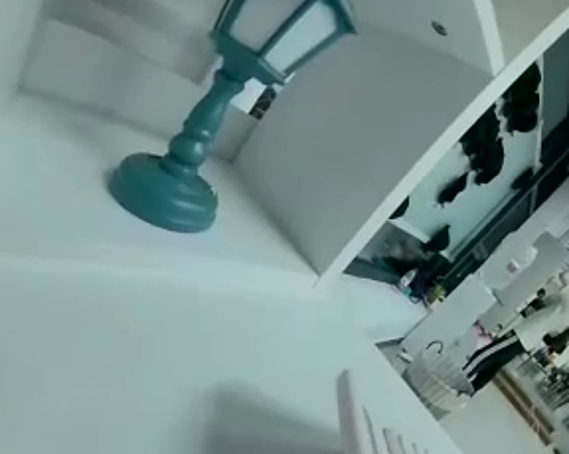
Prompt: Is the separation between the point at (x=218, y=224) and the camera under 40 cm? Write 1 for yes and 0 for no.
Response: 1

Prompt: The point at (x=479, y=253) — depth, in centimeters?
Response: I'd estimate 262.1 cm.

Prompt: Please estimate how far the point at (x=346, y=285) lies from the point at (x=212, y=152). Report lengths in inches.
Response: Best guess: 50.7 in.

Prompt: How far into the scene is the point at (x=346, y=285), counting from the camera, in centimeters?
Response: About 155.8 cm from the camera.

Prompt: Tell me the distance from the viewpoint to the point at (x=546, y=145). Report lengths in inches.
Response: Estimated at 89.8 in.

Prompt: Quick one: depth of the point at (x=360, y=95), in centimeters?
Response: It's 30.0 cm away.

